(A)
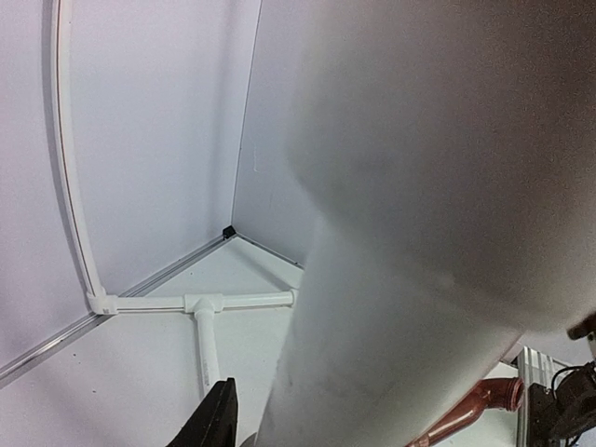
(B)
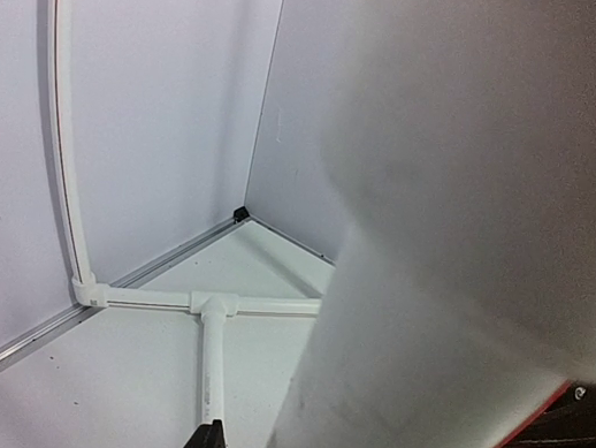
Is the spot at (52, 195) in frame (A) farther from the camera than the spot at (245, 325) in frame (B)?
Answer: No.
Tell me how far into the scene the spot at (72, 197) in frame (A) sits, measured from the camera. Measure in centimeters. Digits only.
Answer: 37.7
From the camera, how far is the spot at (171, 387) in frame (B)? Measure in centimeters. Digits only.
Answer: 41.4
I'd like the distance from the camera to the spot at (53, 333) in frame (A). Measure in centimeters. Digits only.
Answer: 39.3
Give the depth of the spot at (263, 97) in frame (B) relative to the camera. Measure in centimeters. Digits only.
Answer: 70.3
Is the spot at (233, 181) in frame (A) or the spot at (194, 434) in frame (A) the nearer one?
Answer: spot at (194, 434) in frame (A)
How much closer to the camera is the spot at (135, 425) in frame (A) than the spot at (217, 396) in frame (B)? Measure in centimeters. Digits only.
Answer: 9.2
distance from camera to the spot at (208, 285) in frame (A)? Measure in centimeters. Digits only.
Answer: 54.8
